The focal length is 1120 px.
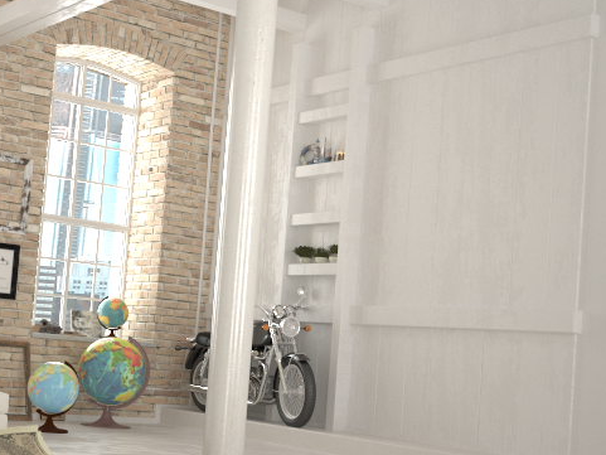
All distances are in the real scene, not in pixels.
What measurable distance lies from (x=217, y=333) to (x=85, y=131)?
20.1 feet

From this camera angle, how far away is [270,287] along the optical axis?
11432mm

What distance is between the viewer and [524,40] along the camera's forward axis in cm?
933

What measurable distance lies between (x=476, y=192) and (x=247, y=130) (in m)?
3.51

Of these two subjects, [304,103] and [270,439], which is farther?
[304,103]

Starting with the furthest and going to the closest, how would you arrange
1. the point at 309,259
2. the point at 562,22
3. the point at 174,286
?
1. the point at 174,286
2. the point at 309,259
3. the point at 562,22

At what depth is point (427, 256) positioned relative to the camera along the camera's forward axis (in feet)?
32.4

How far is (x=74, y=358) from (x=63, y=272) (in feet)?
3.75

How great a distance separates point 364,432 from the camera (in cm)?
1011

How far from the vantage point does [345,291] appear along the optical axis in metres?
10.4

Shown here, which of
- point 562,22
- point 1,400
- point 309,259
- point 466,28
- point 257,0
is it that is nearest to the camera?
point 257,0

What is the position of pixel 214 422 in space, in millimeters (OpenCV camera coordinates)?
(-501, 1112, 6349)

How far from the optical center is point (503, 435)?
29.6 ft

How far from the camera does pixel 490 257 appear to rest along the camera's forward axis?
9.37 meters

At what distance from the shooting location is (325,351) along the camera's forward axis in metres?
10.7

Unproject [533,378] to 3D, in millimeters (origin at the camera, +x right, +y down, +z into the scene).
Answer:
(1751, 1168, 8895)

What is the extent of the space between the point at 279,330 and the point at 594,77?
143 inches

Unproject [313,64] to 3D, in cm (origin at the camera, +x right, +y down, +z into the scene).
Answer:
(8, -161, 1139)

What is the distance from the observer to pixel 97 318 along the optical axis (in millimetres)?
11968

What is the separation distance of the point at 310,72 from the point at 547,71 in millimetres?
2871

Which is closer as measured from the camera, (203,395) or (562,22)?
(562,22)

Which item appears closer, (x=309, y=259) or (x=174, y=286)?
(x=309, y=259)

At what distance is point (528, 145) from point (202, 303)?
429cm
